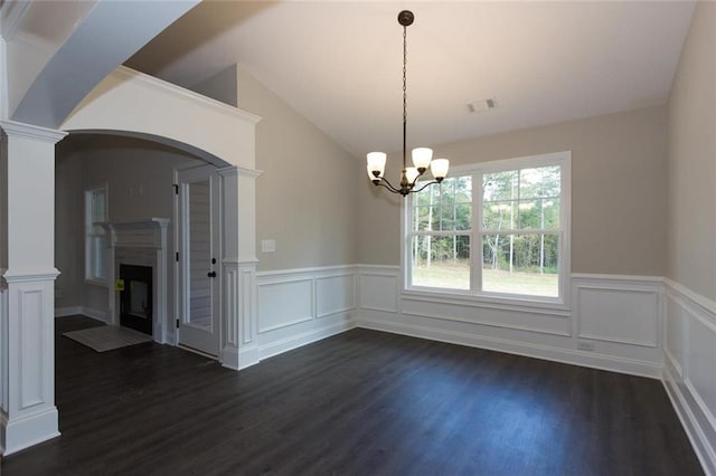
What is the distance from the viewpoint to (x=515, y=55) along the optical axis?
3119 millimetres

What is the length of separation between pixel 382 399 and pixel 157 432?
1640 mm

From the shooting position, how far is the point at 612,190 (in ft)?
11.8

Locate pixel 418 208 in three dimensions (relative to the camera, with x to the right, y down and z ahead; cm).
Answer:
(83, -40, 493)

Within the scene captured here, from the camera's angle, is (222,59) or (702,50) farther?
(222,59)

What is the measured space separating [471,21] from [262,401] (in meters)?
3.47

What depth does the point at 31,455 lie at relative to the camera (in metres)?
2.17

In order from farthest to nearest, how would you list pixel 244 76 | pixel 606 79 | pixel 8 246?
1. pixel 244 76
2. pixel 606 79
3. pixel 8 246

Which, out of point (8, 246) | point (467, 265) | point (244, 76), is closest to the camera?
point (8, 246)

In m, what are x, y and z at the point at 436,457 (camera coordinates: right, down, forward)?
(0.48, 1.33, 2.19)

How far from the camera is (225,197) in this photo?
148 inches

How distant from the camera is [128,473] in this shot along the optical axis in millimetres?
2029

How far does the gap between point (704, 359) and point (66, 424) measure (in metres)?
4.20

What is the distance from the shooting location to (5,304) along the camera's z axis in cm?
221

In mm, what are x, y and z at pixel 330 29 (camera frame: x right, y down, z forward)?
(-238, -1815, 3145)

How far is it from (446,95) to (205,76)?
263cm

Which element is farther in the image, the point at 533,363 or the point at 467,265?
the point at 467,265

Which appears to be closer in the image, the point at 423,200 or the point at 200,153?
the point at 200,153

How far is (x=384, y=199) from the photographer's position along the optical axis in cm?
514

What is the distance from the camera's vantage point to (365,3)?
9.35 ft

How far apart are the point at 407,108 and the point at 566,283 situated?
2.56 meters

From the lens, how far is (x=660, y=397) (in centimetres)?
299

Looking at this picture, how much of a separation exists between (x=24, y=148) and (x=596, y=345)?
499 centimetres
